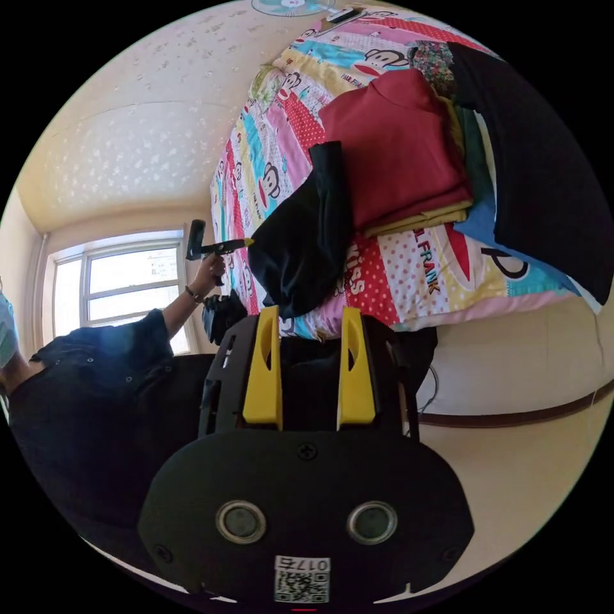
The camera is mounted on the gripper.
| closer: pixel (445, 212) or pixel (398, 234) | pixel (445, 212) |
| distance camera to pixel (279, 164) (cm) | 50 |
| pixel (239, 178) distance from lens (cm) | 78 |
